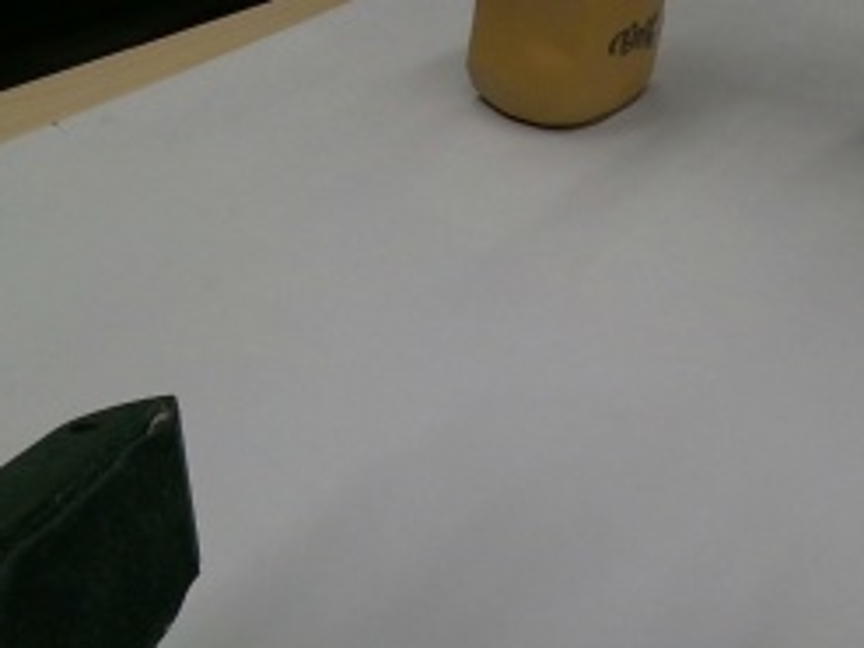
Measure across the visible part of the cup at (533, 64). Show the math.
Actual span ≈ 7.7 cm
Edges: (466, 64), (652, 64)
Apparent span = 652 - 466 = 186 px
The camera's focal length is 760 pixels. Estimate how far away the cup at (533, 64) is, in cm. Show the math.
Depth = focal length * actual span / apparent span = 760 * 7.7 / 186 = 31.5 cm
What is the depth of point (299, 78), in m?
0.35
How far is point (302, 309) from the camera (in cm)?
23.4
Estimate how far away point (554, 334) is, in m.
0.23
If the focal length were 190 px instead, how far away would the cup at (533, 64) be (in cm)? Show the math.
Depth = focal length * actual span / apparent span = 190 * 7.7 / 186 = 7.9 cm
